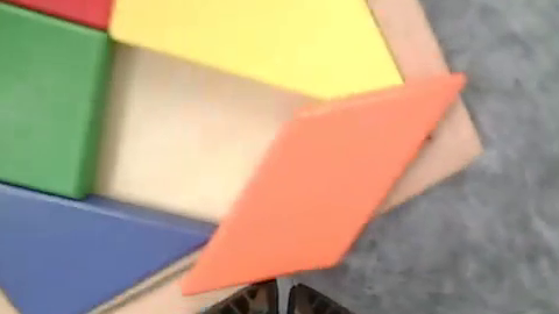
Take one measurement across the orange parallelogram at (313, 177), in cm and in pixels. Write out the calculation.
Physical size: about 2.6 cm
Endpoints: (271, 146), (369, 218)
Size in pixels = sqrt((369 - 271)^2 + (218 - 146)^2) = 122 px
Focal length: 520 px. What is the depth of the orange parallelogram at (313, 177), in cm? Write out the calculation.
Distance = focal length * physical size / size in pixels = 520 * 2.6 / 122 = 11.1 cm
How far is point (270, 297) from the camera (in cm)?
11.8
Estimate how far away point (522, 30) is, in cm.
12.2
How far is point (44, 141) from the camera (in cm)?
11.0
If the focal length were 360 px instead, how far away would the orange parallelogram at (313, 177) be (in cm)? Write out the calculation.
Distance = focal length * physical size / size in pixels = 360 * 2.6 / 122 = 7.7 cm
